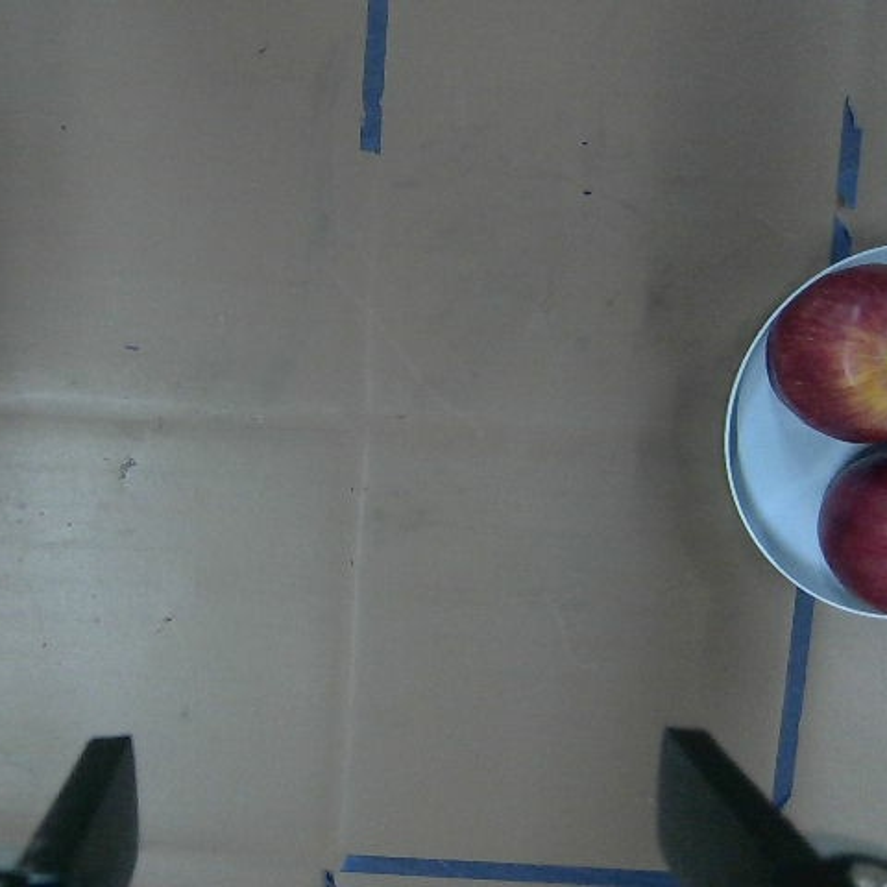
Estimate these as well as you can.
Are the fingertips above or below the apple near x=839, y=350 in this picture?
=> Below
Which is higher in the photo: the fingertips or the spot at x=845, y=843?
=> The fingertips
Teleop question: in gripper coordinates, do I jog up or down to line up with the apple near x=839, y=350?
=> Up
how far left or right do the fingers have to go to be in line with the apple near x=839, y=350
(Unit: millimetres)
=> Right: 199 mm
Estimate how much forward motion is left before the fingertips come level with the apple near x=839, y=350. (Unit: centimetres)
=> 20.8 cm
